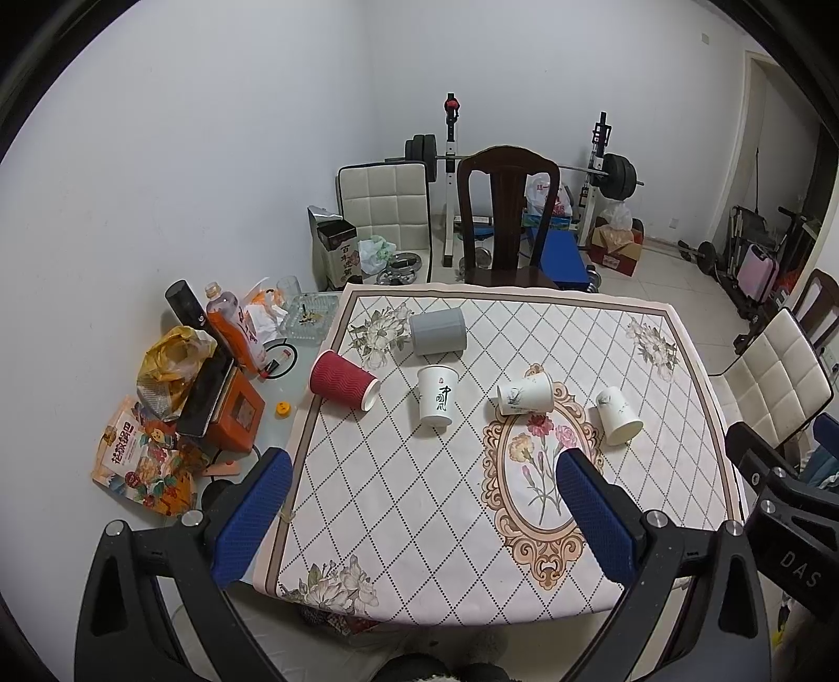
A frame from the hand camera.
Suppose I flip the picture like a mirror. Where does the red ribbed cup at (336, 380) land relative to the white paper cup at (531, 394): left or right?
Right.
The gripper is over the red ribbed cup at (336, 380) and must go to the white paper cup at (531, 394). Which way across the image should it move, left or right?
Right.
